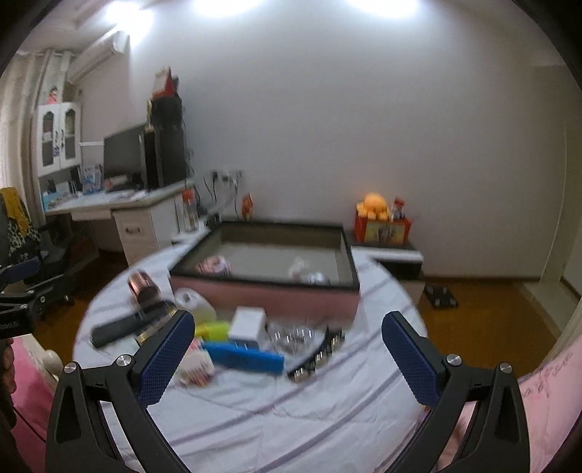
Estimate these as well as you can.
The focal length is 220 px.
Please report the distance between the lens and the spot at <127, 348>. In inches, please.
about 8.7 inches

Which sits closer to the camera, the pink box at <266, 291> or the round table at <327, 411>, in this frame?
the round table

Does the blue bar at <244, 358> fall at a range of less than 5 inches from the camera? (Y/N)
N

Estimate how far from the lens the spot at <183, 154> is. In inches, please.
about 49.6 inches

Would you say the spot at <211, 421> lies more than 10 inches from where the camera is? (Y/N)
N

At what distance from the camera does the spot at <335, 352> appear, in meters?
about 0.242 meters

